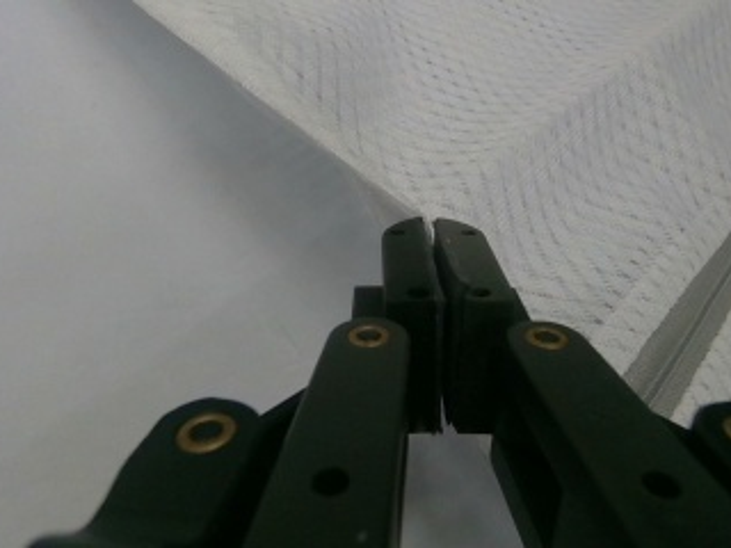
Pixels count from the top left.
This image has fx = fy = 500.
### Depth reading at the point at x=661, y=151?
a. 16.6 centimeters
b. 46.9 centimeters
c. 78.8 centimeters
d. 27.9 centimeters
a.

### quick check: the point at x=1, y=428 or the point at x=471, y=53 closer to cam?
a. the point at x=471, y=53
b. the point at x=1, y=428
b.

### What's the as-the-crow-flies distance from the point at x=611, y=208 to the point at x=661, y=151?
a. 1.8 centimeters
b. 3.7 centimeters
b.

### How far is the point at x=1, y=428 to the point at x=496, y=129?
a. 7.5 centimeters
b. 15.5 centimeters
b.

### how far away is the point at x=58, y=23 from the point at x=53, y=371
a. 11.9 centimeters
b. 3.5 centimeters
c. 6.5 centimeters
a.

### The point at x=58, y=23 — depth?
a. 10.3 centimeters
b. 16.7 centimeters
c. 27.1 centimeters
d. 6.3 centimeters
b.

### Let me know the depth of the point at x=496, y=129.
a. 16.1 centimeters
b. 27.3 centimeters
a.

